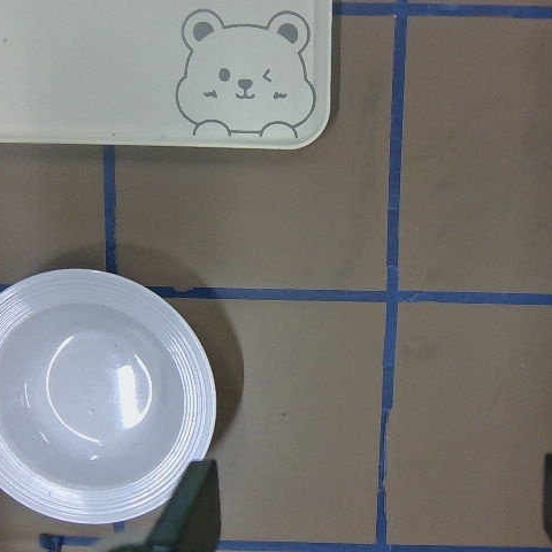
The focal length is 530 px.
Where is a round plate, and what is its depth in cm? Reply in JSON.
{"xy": [91, 388], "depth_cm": 47.3}
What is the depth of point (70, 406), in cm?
47.5
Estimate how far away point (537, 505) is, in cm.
49.3
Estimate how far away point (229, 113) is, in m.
0.444
